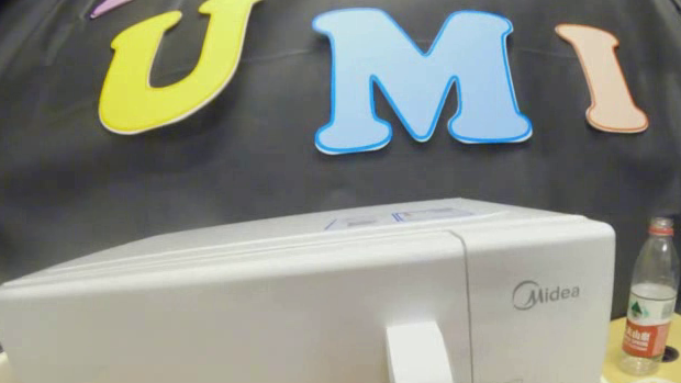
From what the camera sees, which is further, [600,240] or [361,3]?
[361,3]

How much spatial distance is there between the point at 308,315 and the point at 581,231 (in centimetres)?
11.9

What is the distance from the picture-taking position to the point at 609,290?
0.12m

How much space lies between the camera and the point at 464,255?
121mm

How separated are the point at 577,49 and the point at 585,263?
69.3 cm

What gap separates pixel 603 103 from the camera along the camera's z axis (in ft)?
1.77

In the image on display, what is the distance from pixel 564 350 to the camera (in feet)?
0.38

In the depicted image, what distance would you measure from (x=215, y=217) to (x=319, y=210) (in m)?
0.16

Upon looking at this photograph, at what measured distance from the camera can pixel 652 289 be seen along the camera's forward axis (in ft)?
0.89

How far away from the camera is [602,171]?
1.694ft

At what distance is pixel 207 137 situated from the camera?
0.54 m

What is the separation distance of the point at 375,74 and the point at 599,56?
490mm

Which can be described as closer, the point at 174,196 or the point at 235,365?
the point at 235,365

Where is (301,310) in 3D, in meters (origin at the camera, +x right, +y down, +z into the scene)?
(-0.016, 0.049, 0.124)

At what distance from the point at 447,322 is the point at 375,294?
0.03 metres

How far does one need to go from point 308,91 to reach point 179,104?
21.9 cm

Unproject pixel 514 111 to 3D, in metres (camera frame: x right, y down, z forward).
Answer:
(0.285, -0.169, 0.539)

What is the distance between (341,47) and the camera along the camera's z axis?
55.8cm

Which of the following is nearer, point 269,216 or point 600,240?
point 600,240

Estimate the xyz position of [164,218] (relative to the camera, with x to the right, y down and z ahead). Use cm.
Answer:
(-28.9, 3.5, 52.0)

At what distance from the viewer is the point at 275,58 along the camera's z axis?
0.55 m
